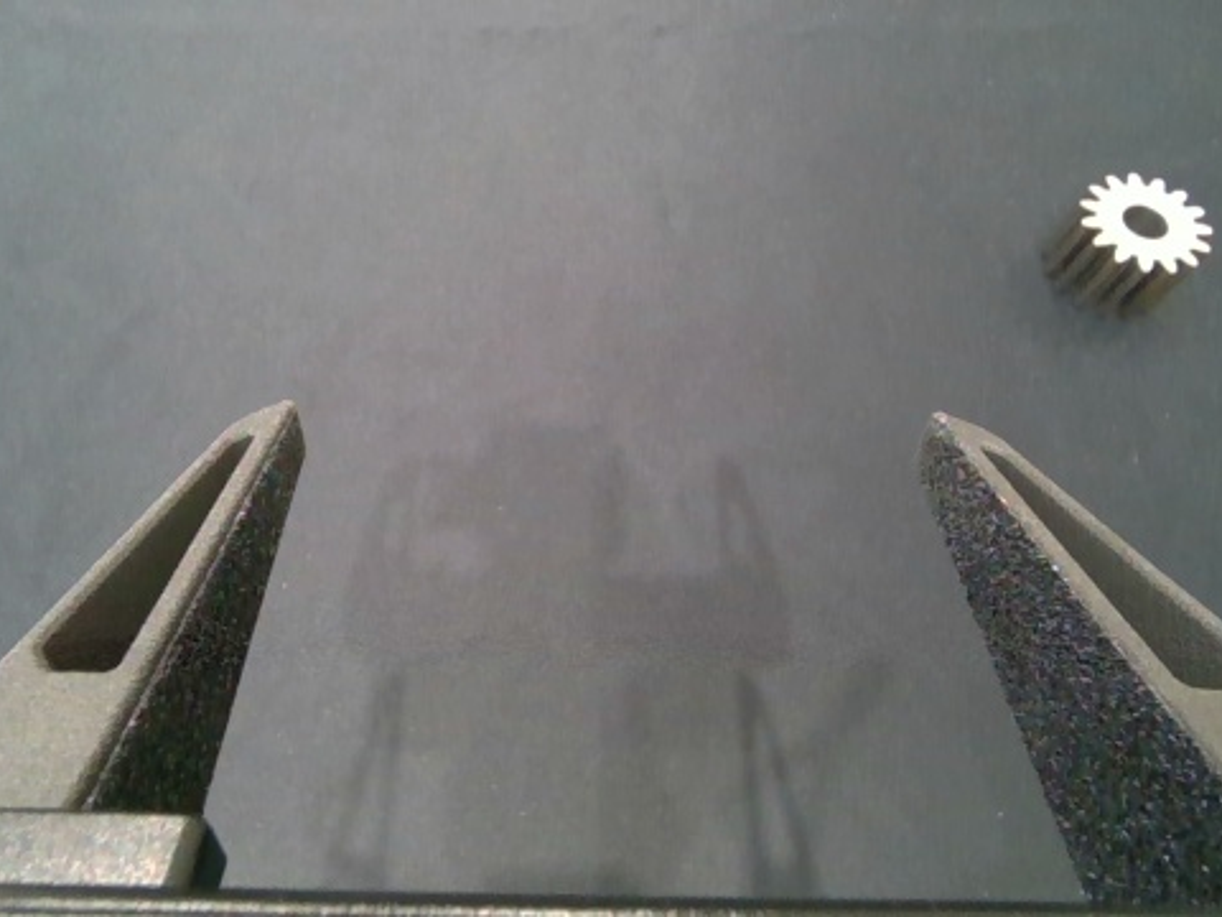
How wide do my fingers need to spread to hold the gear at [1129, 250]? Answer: Around 4 centimeters
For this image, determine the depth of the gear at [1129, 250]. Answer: Around 27 centimeters
